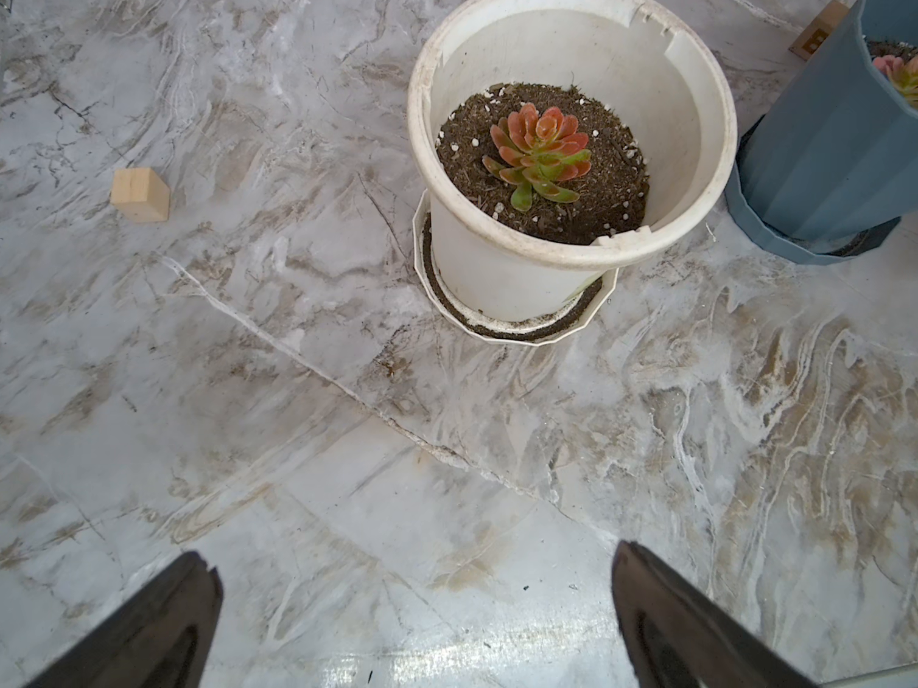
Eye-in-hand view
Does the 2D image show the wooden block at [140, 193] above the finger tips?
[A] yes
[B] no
[A] yes

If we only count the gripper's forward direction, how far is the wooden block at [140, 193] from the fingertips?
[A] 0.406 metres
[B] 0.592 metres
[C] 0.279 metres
[C] 0.279 metres

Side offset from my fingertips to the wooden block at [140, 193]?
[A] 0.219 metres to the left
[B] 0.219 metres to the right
[A] 0.219 metres to the left

